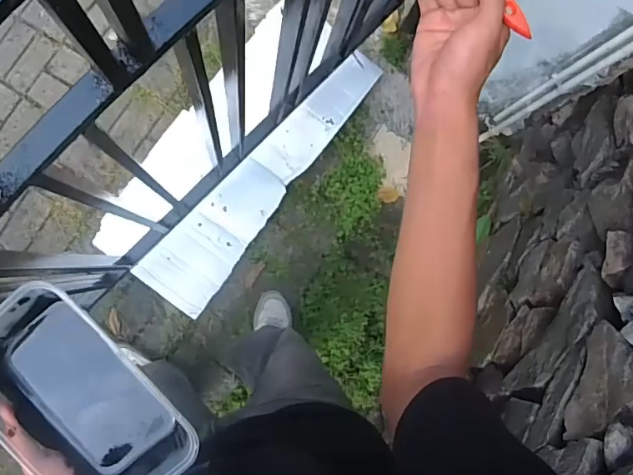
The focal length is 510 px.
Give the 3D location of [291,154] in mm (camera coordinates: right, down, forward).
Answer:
(-68, -231, 1432)

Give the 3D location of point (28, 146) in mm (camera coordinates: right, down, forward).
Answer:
(-255, -83, 403)

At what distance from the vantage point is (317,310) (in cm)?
145.4

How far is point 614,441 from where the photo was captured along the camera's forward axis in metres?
0.523

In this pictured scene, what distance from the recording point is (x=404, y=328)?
419mm

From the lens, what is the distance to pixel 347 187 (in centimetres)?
146.7

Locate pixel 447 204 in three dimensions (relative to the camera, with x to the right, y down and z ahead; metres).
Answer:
(0.104, -0.025, 0.394)

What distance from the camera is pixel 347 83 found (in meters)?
1.456

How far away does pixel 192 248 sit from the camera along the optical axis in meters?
1.367

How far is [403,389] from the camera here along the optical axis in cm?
41.5

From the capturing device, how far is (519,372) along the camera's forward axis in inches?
31.65

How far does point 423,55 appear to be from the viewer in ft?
1.325
